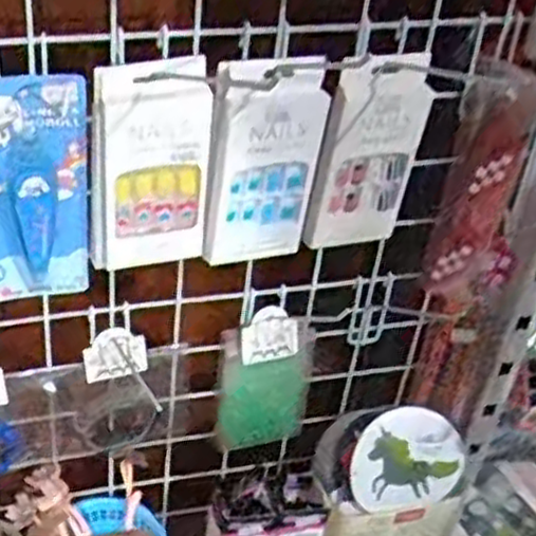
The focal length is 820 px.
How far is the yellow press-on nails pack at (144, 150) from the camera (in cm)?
52.5
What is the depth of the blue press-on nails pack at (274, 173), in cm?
54.4
